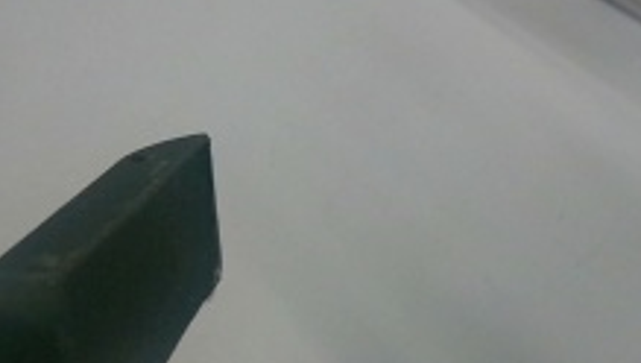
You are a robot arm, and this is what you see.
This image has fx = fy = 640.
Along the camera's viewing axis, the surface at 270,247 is 218 mm out.
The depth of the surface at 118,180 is 86 mm.
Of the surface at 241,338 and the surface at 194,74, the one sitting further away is the surface at 194,74.
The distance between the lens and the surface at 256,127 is 242 mm.
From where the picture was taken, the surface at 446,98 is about 233 mm away.
